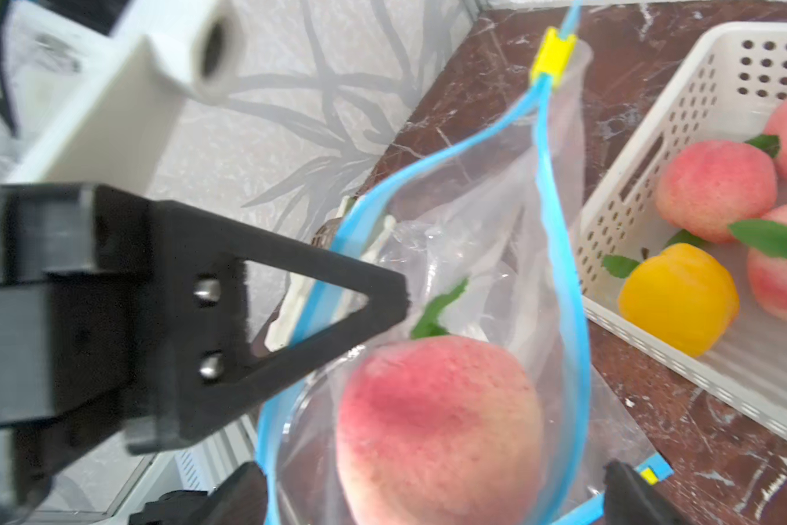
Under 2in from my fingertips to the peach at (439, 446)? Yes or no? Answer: yes
